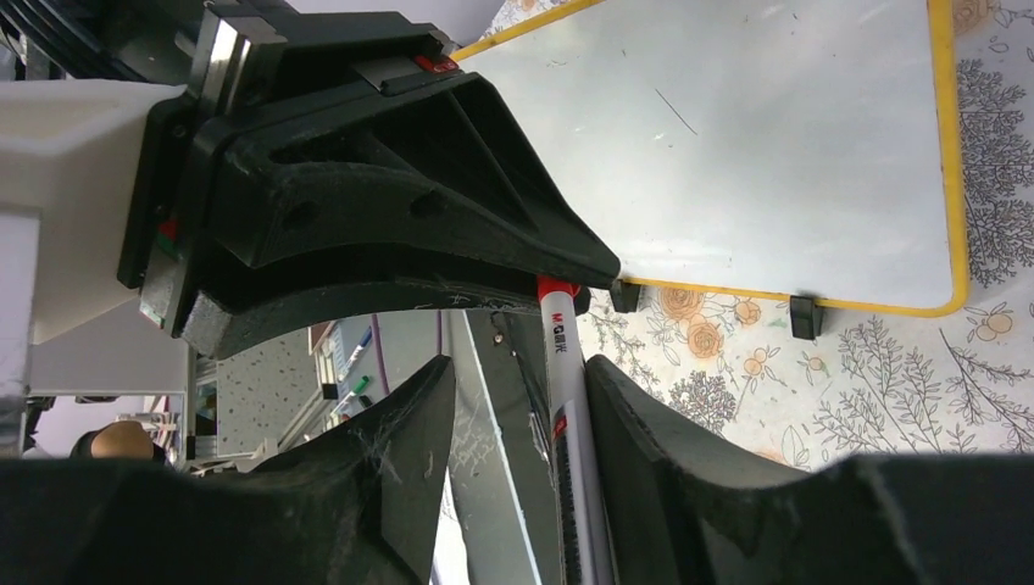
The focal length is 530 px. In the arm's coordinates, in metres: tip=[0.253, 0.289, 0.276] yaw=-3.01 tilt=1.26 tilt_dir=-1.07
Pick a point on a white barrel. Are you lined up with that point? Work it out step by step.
White barrel: pixel (565, 367)
Spot straight below the gripper: (851, 387)
Offset right in the image ≈ 0.015 m (measured in the arm's xy plane; from this camera angle, the point appears left of the landing spot)
Offset up in the image ≈ -0.002 m
Image right, in the arm's axes = (cos(yaw), sin(yaw)) = (cos(-3.01), sin(-3.01)) = (-0.991, -0.131)
Image up, in the arm's axes = (-sin(yaw), cos(yaw)) = (0.131, -0.991)
Move = offset right × image right + offset up × image up = 0.015 × (-0.991, -0.131) + (-0.002) × (0.131, -0.991) = (-0.015, 0.000) m
Goal = tip + move = (0.253, 0.289) + (-0.015, 0.000) = (0.238, 0.289) m
Distance to move = √((-0.015)² + 0.000²) = 0.015 m
Lined up (within 0.02 m)? 0.015 < 0.02, so yes
